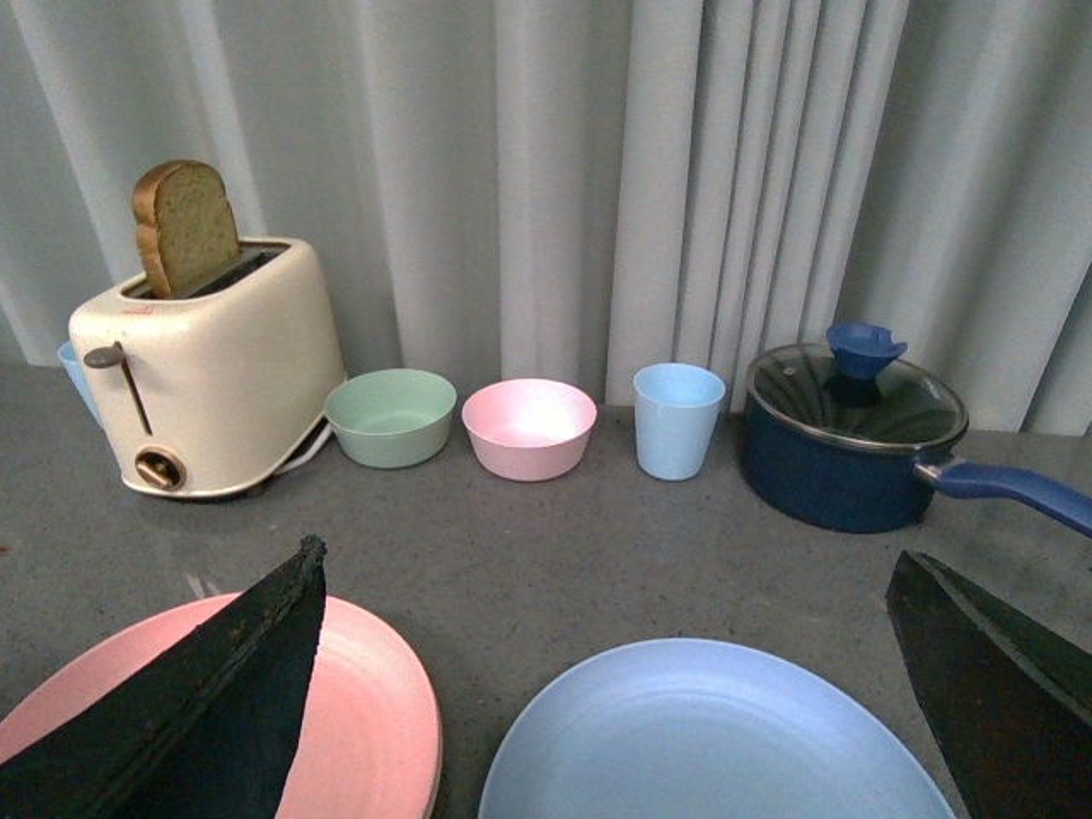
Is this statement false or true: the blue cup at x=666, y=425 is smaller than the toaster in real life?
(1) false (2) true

2

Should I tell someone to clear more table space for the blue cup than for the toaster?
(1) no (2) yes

1

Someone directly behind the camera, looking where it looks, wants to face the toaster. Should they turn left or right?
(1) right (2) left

2

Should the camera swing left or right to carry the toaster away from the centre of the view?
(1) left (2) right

2

